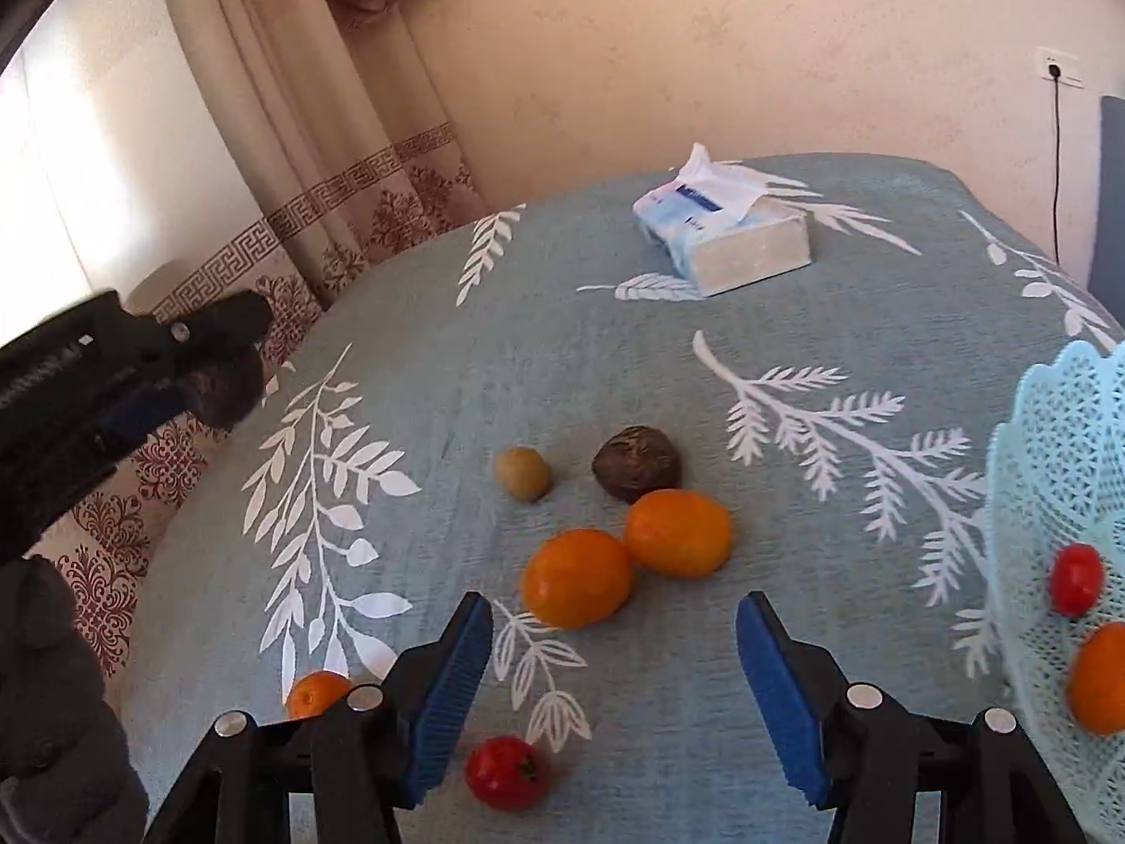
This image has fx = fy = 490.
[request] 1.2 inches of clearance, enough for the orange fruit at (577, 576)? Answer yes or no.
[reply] no
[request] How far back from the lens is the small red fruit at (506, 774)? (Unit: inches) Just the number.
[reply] 5.6
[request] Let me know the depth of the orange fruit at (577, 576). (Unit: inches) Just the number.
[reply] 7.0
